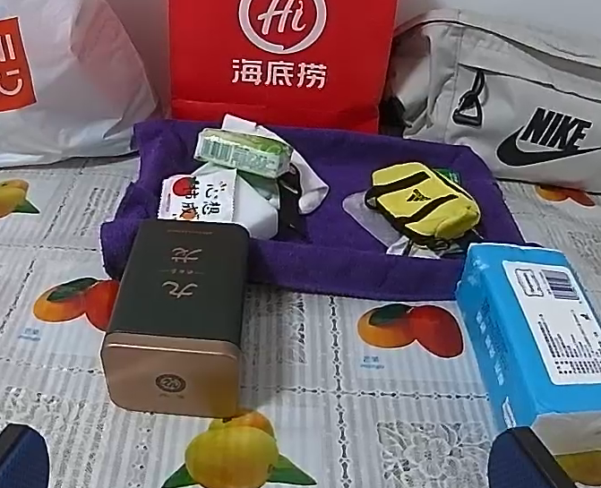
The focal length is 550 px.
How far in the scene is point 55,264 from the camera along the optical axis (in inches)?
16.37

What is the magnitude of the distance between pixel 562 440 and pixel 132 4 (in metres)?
0.619

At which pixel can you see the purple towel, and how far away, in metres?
(349, 264), 0.411 metres

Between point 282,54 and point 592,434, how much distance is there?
43.8cm

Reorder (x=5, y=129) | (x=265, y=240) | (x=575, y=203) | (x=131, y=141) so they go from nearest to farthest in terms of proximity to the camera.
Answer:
(x=265, y=240) → (x=5, y=129) → (x=131, y=141) → (x=575, y=203)

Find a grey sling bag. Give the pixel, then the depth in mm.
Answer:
[524, 112], 564 mm

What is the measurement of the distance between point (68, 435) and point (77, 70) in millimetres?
319

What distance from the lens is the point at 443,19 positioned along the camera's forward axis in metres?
0.545

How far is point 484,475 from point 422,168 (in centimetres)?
29.9

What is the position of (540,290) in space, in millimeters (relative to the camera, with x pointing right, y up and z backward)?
(173, -32, -370)

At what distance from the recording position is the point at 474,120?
22.50 inches

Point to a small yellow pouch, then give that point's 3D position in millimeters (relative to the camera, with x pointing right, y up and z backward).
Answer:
(421,203), at (109, 37, -486)

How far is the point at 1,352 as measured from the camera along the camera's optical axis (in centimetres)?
33.9

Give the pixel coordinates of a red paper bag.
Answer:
(285, 13)

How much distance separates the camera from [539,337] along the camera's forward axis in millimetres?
333

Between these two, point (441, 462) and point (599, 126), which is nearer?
point (441, 462)

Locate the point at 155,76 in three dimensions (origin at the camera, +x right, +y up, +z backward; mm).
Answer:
(-171, 202, -620)

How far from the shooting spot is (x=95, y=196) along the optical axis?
495 mm

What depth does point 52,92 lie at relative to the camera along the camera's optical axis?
45.5 cm

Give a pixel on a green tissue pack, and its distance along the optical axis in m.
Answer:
(239, 149), 0.449 m

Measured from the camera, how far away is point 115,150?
53.5cm

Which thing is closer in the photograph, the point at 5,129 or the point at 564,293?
the point at 564,293

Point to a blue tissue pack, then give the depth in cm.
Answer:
(542, 340), 33.1 cm
